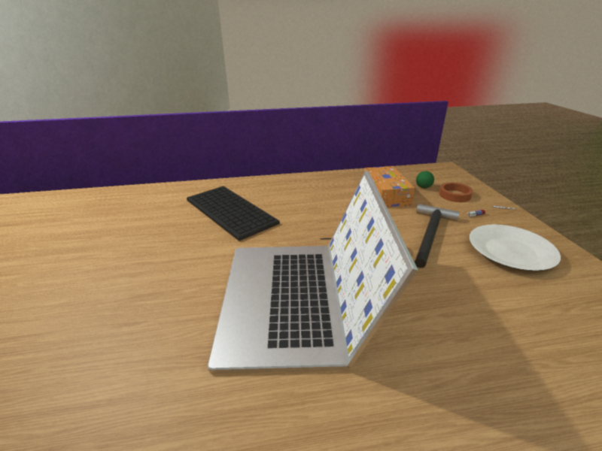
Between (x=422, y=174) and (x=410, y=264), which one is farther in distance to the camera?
(x=422, y=174)

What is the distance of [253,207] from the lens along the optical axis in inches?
39.37

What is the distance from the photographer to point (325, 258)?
79.4 cm

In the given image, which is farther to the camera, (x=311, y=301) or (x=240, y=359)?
(x=311, y=301)

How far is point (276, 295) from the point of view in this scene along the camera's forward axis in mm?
687

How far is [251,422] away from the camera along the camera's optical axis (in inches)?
19.14

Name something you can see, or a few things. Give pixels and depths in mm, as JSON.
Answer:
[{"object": "box", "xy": [392, 186], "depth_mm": 1016}, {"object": "plate", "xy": [515, 247], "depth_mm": 836}, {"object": "hammer", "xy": [431, 230], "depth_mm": 867}]

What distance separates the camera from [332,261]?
772 millimetres

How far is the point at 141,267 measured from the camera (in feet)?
2.587

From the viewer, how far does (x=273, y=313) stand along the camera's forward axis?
2.122ft

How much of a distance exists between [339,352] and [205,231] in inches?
20.01

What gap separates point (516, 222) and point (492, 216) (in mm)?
60

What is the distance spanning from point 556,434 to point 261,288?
1.679 feet

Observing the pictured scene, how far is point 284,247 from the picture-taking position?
83.1cm

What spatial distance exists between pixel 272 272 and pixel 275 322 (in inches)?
5.72

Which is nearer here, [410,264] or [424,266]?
[410,264]

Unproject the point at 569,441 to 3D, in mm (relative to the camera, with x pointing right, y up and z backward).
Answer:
(356, -287, -460)

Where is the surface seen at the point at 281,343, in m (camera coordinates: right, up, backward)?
(-0.034, -0.200, -0.586)
